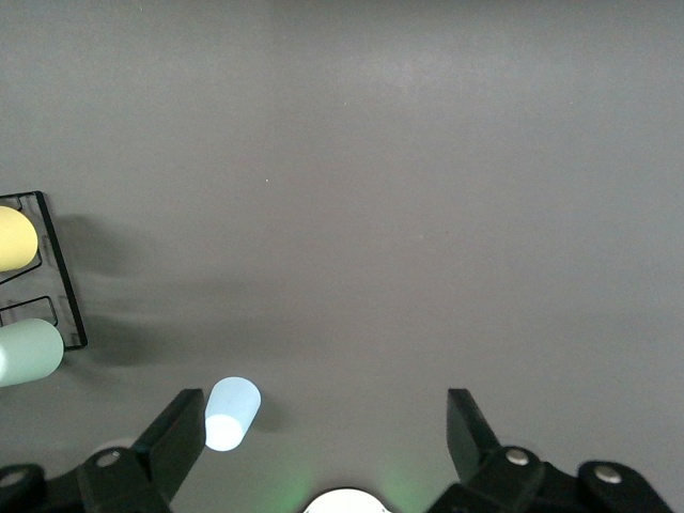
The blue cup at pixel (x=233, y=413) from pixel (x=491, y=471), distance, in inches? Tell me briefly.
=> Straight line: 20.0in.
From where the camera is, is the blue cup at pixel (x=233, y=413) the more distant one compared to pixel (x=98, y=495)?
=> yes
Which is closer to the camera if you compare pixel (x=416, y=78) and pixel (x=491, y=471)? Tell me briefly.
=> Pixel (x=491, y=471).
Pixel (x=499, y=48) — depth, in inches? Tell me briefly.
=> It's 20.2in away.
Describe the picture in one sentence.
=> A view past two black gripper fingers shows a plain grey surface with a black wire rack holding a yellow and a pale green cup-like object at the left, and a light blue one near the left finger.
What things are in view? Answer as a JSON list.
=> ["black wire rack", "yellow cup-like object", "pale green cup-like object", "light blue cup-like object", "black gripper fingers", "white rounded object at the bottom edge", "grey surface"]
